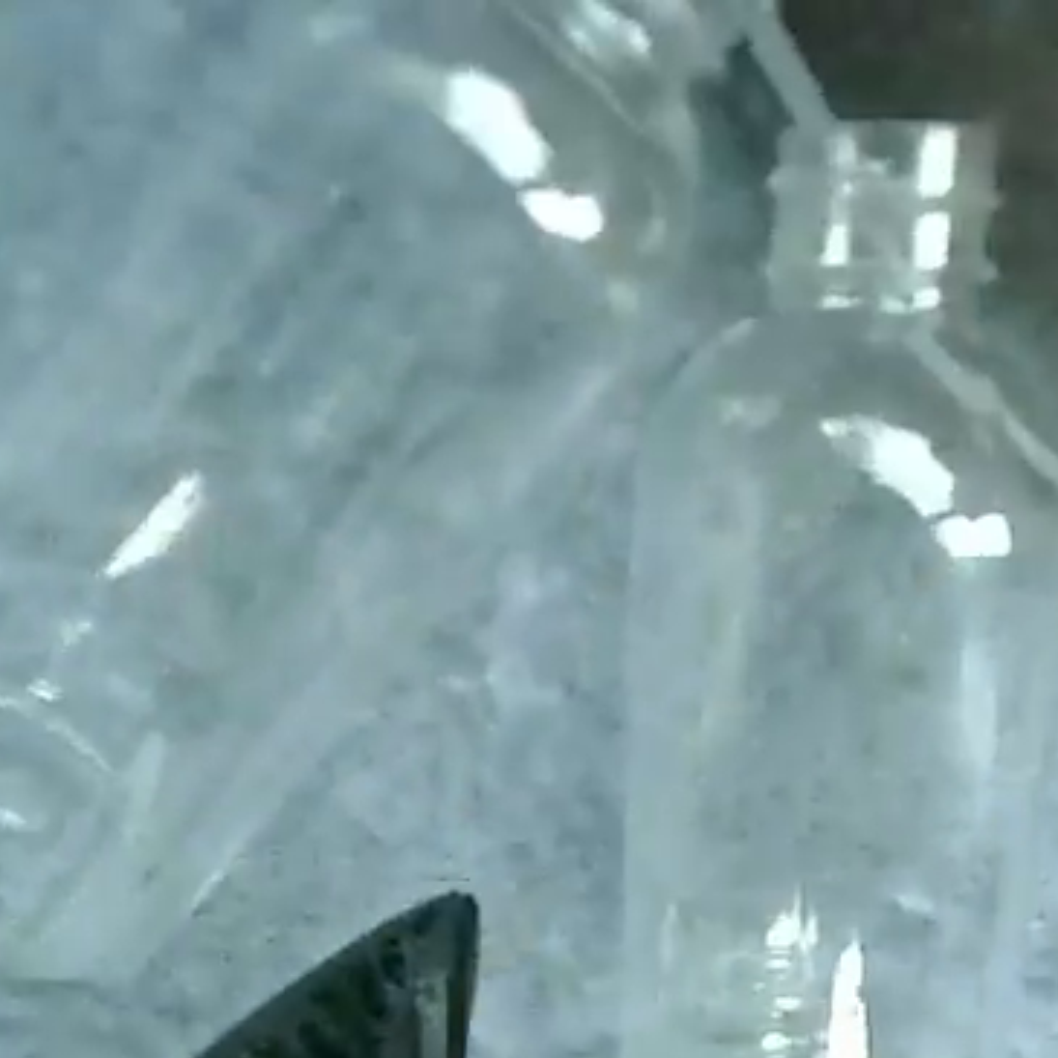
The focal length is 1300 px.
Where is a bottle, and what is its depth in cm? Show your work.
Position in the image: (856, 563)
Opposite edges: (631, 707), (1044, 737)
Apparent size = √((1044 - 631)² + (737 - 707)²) = 414 px
True size ≈ 4.7 cm
Distance = focal length · true size / apparent size = 1300 · 4.7 / 414 = 14.8 cm
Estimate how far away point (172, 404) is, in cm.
13.7
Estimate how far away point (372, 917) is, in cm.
15.7
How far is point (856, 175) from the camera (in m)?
0.126
